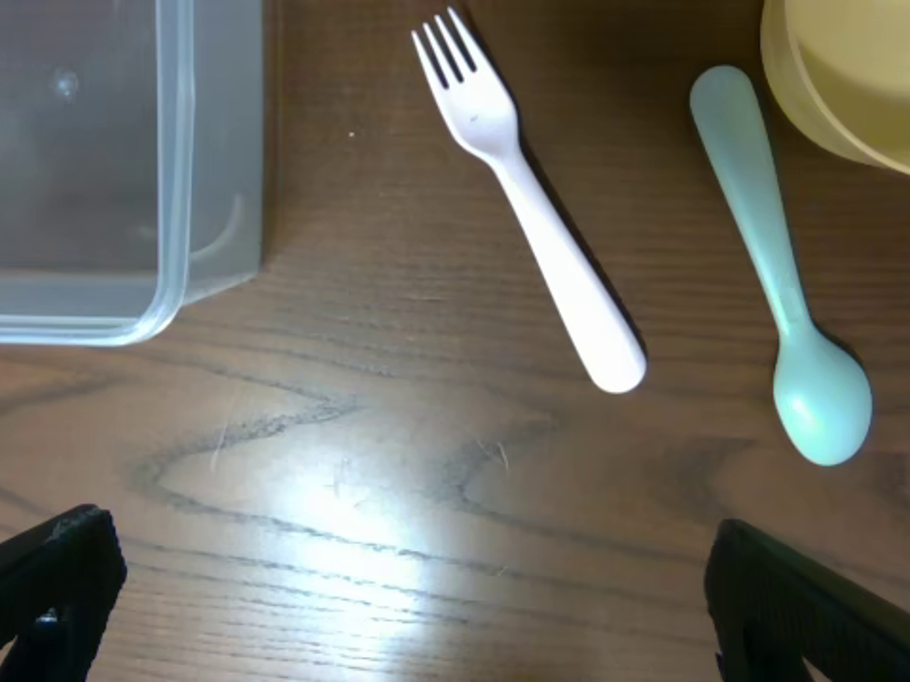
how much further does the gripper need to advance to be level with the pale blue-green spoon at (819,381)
Close to 13.5 centimeters.
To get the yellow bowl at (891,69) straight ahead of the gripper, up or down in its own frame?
Go up.
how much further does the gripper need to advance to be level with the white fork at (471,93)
Close to 18.2 centimeters.
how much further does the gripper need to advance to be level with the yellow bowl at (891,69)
Close to 17.0 centimeters.
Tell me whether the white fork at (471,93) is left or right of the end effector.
Right, I think.
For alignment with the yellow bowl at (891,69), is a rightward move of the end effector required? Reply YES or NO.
YES
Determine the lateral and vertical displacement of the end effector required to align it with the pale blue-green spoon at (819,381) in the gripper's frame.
You'd move 15.8 centimeters right and 4.1 centimeters down.
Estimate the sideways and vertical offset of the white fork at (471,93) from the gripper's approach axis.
Shift 2.5 centimeters right and 5.9 centimeters up.
